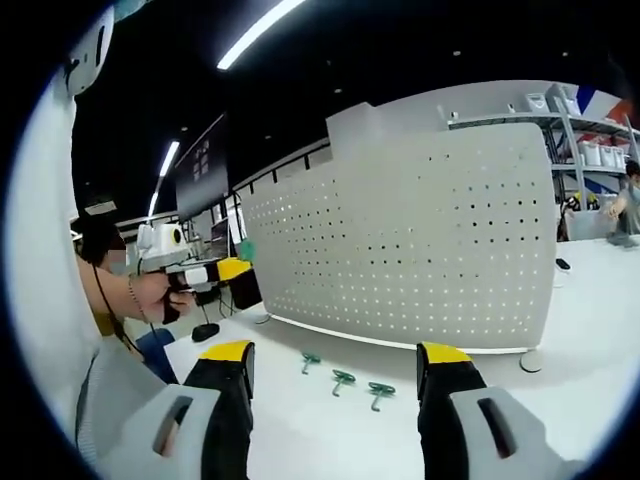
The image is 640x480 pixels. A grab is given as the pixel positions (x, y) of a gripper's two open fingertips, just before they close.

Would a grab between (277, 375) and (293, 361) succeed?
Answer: No

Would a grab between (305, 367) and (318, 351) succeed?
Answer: Yes

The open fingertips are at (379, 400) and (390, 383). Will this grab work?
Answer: Yes

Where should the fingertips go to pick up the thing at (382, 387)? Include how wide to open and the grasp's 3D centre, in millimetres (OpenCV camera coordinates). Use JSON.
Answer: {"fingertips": [[379, 403], [386, 379]], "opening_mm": 53, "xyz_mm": [79, 223, 263]}

